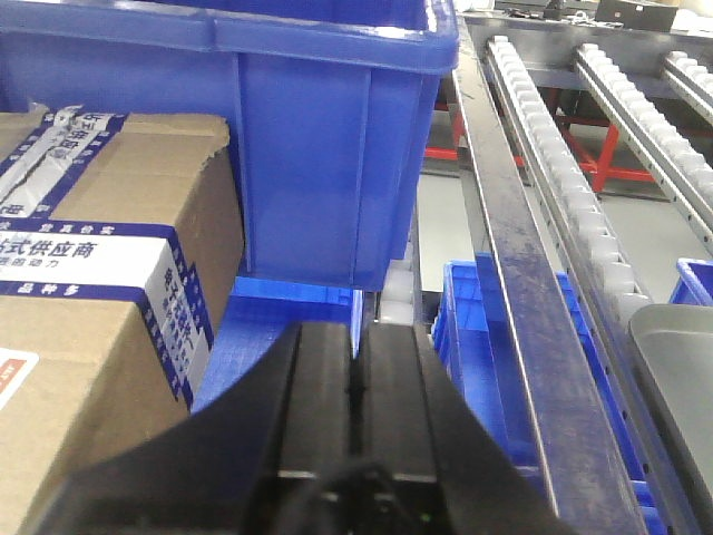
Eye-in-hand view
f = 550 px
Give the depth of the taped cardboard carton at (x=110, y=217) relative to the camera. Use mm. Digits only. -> 253
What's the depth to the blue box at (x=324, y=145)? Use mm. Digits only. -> 302
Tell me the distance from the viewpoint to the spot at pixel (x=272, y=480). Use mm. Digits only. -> 70
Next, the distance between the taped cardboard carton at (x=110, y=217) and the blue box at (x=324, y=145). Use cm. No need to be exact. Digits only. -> 12
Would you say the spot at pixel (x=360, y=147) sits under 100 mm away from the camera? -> Nope
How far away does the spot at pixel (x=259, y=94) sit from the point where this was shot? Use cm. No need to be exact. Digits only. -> 27
